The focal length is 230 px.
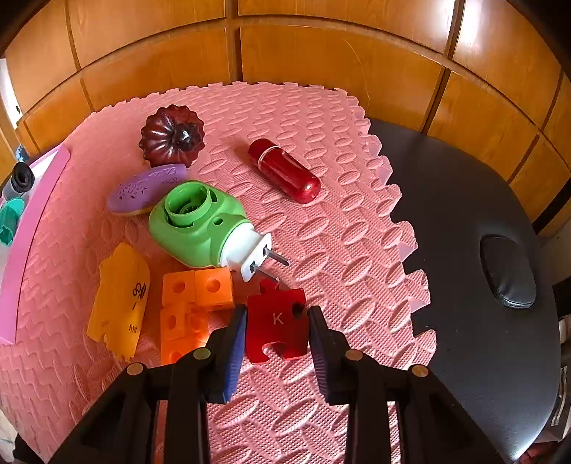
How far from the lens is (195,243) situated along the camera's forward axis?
111 mm

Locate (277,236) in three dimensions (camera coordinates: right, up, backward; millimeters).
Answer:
(-6, -3, -156)

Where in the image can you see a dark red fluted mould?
(173,135)

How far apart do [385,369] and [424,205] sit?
19.5 centimetres

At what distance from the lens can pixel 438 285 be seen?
5.97 inches

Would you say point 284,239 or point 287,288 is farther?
point 284,239

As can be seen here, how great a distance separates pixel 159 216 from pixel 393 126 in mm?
376

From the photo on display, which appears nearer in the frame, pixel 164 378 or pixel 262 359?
pixel 164 378

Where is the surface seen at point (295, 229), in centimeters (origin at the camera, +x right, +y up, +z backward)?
(0.7, 0.2, -16.1)

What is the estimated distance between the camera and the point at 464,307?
5.66 inches

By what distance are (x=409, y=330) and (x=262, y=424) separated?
4.19 inches

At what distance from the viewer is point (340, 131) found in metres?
0.25

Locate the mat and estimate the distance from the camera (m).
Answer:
[319, 231], 0.161 m

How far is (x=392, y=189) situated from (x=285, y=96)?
0.724ft

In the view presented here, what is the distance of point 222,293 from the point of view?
4.34 inches

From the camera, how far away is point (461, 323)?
13.5 centimetres

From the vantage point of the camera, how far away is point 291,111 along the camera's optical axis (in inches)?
10.60

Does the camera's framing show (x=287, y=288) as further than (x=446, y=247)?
No

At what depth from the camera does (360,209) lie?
0.579ft

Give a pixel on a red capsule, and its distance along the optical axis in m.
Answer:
(284, 170), 0.161 m
